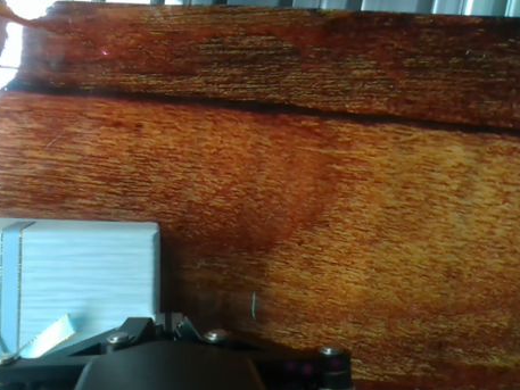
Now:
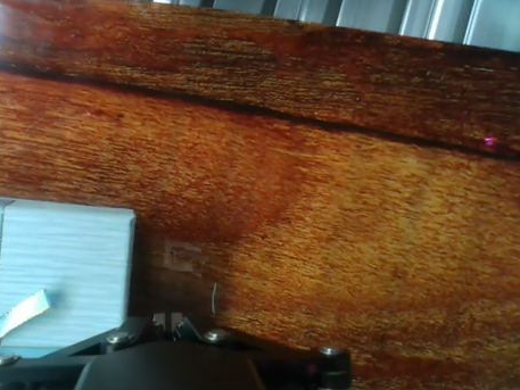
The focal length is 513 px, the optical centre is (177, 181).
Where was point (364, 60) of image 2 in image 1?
[395, 45]
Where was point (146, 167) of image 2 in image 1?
[169, 177]
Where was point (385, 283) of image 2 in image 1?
[438, 285]
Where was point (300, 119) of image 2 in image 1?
[331, 114]
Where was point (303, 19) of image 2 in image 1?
[324, 7]
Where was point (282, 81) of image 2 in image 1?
[307, 74]
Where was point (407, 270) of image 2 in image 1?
[462, 269]
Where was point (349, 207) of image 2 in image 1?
[392, 205]
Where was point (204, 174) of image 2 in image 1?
[231, 180]
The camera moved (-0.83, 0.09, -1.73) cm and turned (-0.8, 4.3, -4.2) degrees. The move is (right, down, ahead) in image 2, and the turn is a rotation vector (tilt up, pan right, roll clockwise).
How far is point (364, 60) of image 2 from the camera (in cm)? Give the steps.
Match in image 1: (395, 45)
Lens distortion: small
With the camera's turn undone = (395, 45) rotated by (0.8, -4.3, 4.2) degrees = (361, 56)
Parallax in y = 56 − 60 = -4 px, too small to triangulate
Depth ≈ 32.9 cm
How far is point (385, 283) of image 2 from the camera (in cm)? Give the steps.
Match in image 1: (438, 285)
Lens distortion: small
With the camera's turn undone = (438, 285) rotated by (0.8, -4.3, 4.2) degrees = (383, 291)
Parallax in y = 291 − 283 = 8 px, too small to triangulate
Depth ≈ 32.9 cm
